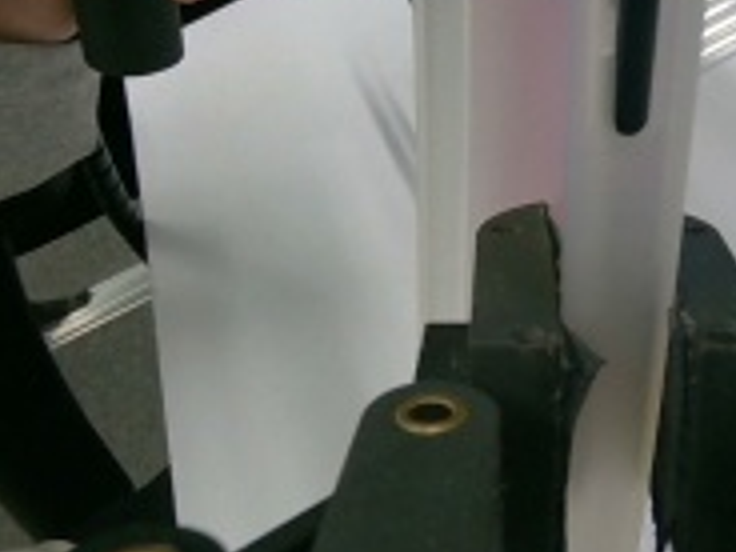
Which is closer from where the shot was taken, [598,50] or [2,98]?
[598,50]

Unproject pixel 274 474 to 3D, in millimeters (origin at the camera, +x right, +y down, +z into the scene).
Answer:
(-27, 59, 272)

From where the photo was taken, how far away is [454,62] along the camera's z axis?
4.02 inches

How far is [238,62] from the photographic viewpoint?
1.495 feet

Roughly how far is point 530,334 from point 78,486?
1.711ft

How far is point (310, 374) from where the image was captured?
11.52 inches

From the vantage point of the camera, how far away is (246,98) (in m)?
0.43

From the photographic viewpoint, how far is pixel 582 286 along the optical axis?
7.3 cm

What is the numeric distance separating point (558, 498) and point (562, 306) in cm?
1.7

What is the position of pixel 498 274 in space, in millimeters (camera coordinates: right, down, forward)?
(13, 0, 83)

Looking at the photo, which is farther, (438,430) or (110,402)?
(110,402)

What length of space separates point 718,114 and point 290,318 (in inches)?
6.52

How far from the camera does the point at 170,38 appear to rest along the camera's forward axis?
0.717ft

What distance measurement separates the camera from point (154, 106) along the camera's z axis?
1.512ft

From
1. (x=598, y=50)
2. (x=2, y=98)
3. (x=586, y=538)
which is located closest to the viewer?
(x=598, y=50)

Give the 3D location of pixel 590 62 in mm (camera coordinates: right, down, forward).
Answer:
(16, -16, 62)

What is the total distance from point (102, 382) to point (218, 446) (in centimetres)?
117.0

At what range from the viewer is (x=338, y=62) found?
1.358 feet

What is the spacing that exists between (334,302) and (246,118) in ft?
0.46

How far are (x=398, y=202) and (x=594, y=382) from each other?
256 millimetres

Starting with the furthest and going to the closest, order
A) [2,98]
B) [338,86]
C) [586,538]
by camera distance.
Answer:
[338,86]
[2,98]
[586,538]

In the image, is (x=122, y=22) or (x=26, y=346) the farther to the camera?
(x=26, y=346)

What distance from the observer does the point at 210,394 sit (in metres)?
0.31
